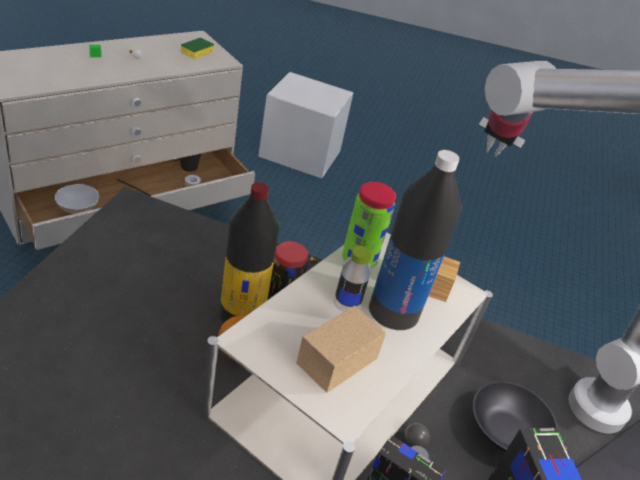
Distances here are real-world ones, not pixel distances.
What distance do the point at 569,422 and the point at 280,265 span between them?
2.036 ft

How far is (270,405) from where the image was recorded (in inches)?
45.03

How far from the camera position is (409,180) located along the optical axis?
117.27 inches

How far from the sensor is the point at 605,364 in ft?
3.857

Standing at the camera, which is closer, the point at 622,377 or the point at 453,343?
the point at 622,377

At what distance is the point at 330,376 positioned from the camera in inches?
36.62

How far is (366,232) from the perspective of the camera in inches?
43.89

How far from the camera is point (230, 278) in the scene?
1.198m

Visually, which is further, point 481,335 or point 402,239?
point 481,335

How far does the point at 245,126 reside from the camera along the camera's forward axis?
10.136ft

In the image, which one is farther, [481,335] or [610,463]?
[481,335]

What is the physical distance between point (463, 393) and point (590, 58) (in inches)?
151.63

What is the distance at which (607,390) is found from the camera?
1200mm

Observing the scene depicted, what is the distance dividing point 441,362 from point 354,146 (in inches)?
77.08

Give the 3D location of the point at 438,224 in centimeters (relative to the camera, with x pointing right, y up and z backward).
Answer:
(16.8, 2.2, -93.5)

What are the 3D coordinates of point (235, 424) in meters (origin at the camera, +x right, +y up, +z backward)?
(-0.142, -0.309, -1.103)

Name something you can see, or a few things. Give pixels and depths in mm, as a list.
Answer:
- bottle [249,255]: 1147 mm
